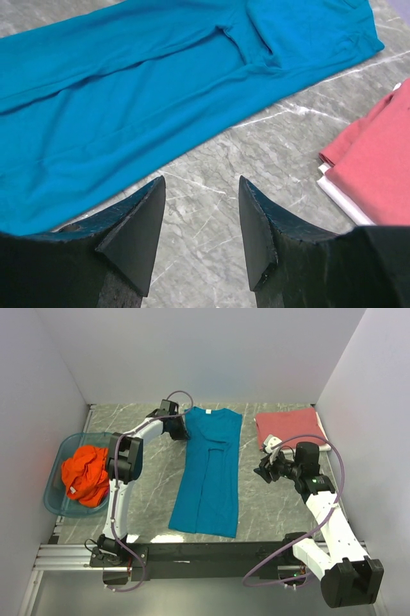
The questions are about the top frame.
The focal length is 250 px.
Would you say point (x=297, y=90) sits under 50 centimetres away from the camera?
Yep.

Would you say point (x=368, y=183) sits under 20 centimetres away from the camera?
Nope.

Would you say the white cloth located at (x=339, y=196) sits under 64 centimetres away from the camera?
Yep.

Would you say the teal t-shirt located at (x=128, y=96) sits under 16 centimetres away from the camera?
Nope.

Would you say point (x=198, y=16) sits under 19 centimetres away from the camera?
Nope.

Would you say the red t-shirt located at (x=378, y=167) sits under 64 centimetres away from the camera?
Yep.

